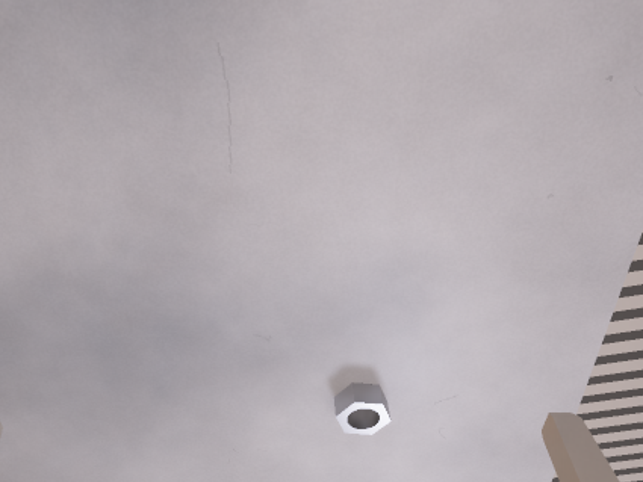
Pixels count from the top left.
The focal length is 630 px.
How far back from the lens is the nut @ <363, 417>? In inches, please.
8.4 inches
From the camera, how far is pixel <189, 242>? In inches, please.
6.7 inches
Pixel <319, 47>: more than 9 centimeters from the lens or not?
Yes
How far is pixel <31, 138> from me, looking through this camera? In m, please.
0.149 meters
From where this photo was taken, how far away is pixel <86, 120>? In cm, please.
14.7 centimeters
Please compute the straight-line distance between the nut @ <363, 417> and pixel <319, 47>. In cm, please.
12.6 centimeters
